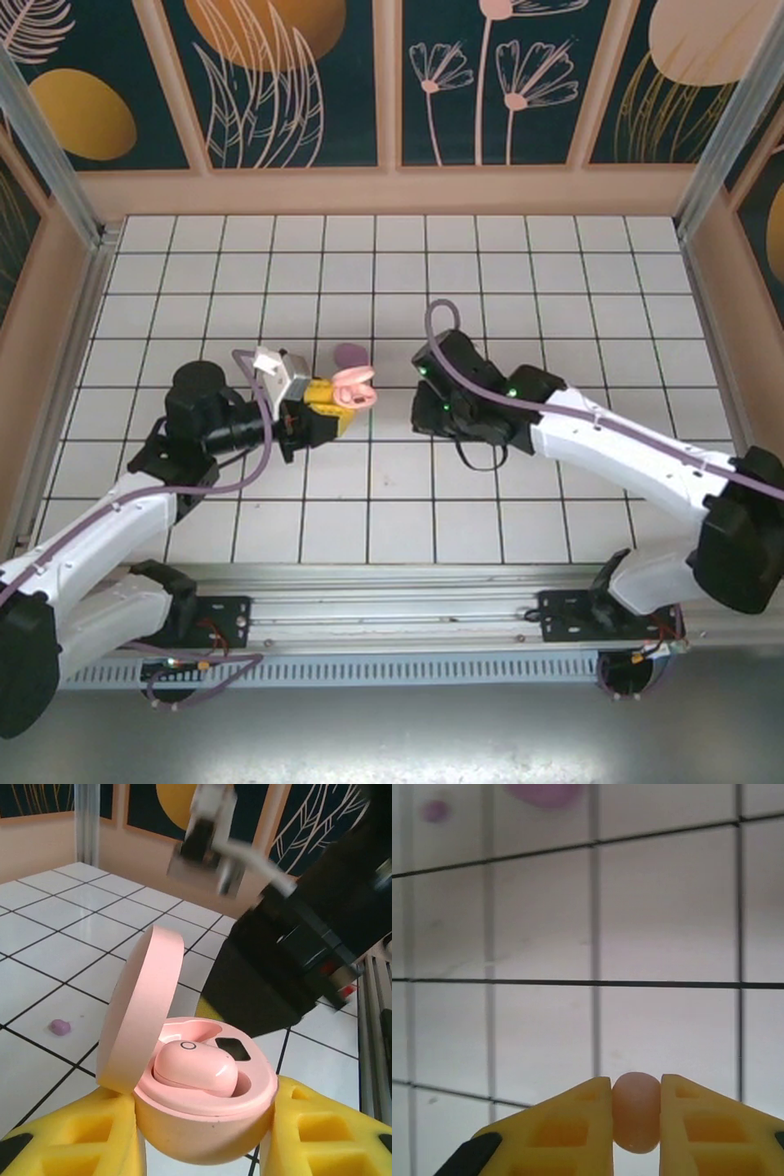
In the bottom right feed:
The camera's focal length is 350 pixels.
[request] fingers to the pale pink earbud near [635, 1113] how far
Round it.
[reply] That's about 1 cm.
